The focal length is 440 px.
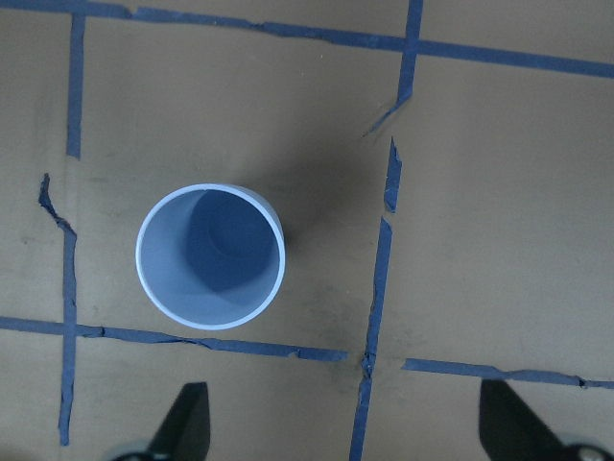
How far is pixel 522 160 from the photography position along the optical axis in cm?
32.7

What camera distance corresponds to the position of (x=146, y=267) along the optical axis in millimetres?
240

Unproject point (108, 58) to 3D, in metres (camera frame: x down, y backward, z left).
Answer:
(-0.120, -0.313, 0.145)

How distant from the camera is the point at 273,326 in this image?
34.7cm

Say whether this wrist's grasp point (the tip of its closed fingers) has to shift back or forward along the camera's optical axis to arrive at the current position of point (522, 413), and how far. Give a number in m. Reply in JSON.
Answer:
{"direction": "back", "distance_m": 0.038}

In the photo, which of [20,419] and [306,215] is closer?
[306,215]

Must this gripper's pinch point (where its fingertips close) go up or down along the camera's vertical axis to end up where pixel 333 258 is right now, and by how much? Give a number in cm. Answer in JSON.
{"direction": "up", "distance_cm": 3.6}

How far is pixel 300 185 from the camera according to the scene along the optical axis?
32.9 cm

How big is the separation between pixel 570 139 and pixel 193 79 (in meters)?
0.278

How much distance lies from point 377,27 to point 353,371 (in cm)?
25.9

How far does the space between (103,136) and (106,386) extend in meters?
0.196

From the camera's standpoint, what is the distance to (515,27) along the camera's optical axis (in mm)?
312

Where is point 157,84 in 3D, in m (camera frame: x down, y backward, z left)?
(-0.102, -0.317, 0.111)

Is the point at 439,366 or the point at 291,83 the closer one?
the point at 291,83

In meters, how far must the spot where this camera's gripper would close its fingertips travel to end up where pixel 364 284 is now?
0.185

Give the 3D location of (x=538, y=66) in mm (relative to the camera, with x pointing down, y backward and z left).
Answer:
(-115, -316, -161)

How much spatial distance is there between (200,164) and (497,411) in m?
0.258

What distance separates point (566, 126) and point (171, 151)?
0.290 metres

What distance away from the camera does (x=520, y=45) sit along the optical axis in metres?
0.314

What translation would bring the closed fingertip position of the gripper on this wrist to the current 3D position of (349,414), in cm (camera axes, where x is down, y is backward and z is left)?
(9.1, -19.9, -1.9)

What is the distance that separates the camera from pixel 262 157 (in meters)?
0.326

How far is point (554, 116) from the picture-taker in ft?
1.057

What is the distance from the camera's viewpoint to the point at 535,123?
1.059 feet

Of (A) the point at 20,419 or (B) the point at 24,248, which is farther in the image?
(A) the point at 20,419

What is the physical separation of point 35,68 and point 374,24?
0.243 metres
